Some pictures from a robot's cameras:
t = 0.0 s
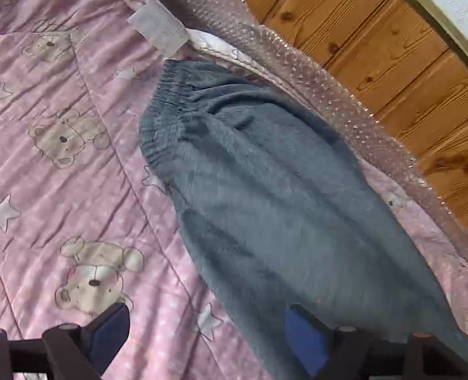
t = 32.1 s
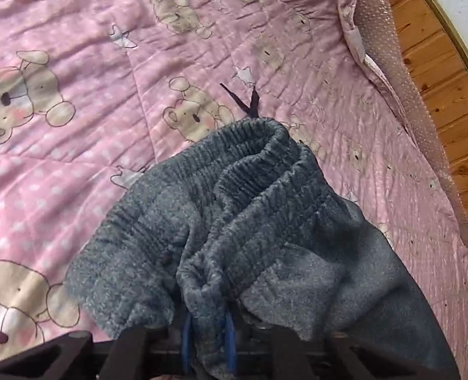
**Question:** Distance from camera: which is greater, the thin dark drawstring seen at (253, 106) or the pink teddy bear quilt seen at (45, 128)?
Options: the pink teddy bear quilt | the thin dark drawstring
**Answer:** the thin dark drawstring

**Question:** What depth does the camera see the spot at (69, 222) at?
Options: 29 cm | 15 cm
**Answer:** 15 cm

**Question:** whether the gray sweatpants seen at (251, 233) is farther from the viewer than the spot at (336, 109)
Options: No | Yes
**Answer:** No

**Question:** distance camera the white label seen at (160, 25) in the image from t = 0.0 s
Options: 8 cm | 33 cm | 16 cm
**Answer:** 33 cm

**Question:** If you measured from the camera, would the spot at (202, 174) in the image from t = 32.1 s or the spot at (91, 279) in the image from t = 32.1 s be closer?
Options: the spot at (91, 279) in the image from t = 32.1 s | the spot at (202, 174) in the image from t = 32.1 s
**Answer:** the spot at (91, 279) in the image from t = 32.1 s

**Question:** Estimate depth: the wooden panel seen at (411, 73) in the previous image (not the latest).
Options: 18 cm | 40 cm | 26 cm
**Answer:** 40 cm

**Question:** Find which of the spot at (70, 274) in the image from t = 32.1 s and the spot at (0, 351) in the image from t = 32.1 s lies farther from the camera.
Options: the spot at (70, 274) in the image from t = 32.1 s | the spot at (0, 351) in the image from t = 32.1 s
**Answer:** the spot at (70, 274) in the image from t = 32.1 s

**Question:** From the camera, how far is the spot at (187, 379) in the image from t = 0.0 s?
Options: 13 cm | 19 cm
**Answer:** 19 cm

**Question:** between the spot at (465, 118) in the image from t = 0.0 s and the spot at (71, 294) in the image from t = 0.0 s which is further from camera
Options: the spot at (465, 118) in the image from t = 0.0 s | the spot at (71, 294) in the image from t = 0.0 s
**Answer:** the spot at (465, 118) in the image from t = 0.0 s

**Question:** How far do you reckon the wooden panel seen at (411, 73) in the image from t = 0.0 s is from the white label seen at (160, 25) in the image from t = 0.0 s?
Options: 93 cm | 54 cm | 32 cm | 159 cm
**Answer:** 32 cm

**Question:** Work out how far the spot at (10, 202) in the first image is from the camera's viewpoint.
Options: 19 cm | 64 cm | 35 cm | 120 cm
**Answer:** 19 cm

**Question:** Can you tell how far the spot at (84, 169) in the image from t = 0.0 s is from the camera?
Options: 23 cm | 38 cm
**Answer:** 23 cm

